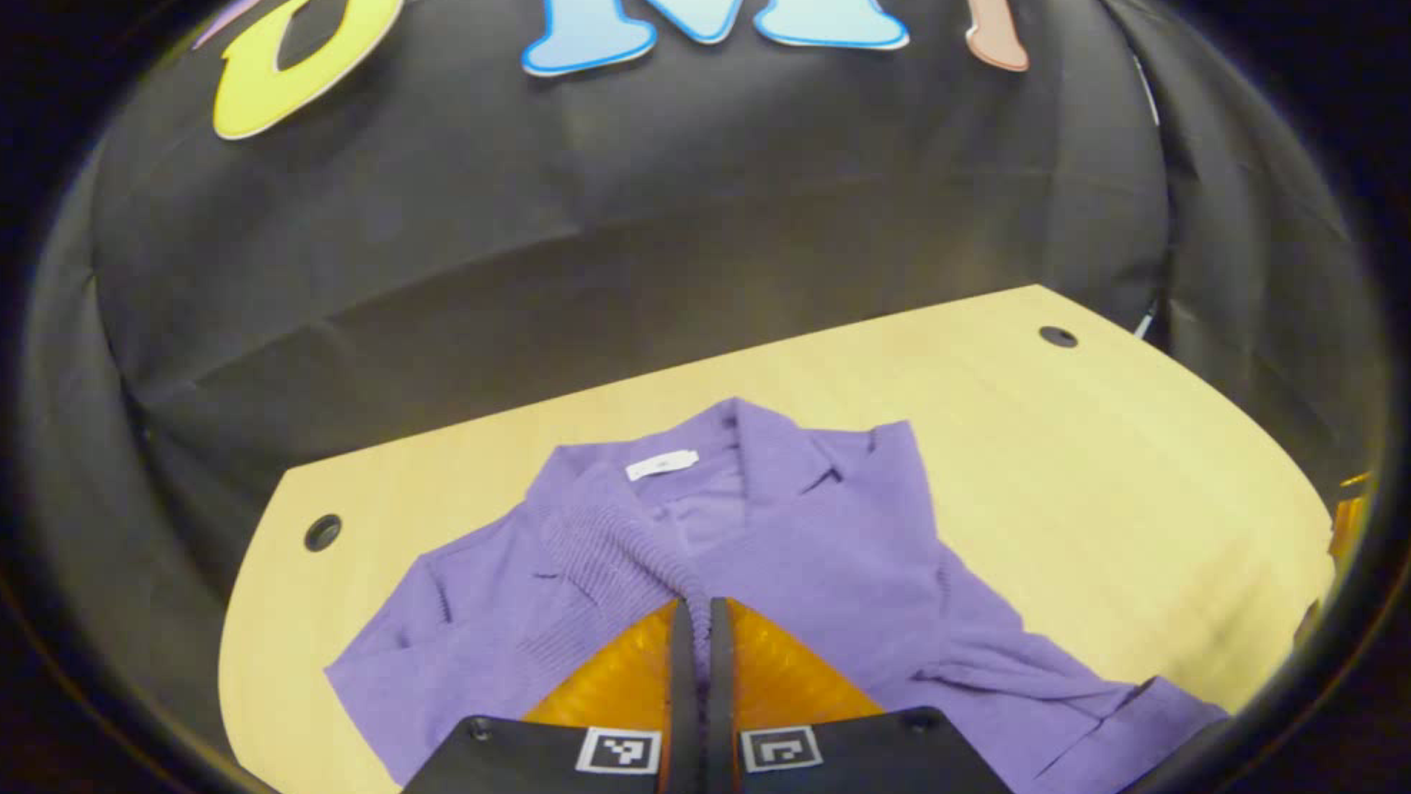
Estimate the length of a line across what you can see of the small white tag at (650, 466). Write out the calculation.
Actual size ≈ 5.9 cm
Edge pixels: (625, 473), (697, 455)
Size in pixels = √((697 - 625)² + (473 - 455)²) = 74 px
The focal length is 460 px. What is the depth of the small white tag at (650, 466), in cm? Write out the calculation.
Depth = focal length · actual size / size in pixels = 460 · 5.9 / 74 = 36.7 cm
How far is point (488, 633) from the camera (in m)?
0.226
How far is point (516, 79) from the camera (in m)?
0.306
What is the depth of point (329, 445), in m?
0.473
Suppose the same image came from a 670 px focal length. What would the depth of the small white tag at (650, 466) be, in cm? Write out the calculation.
Depth = focal length · actual size / size in pixels = 670 · 5.9 / 74 = 53.4 cm
